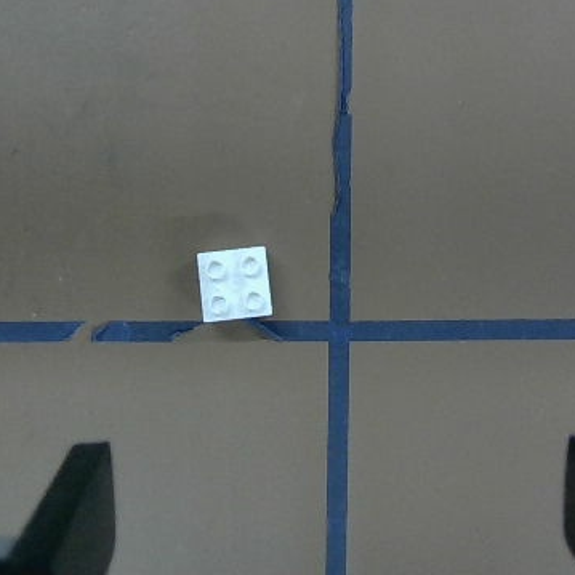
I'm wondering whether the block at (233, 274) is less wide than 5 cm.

Yes

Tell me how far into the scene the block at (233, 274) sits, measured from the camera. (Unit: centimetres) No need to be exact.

34 cm

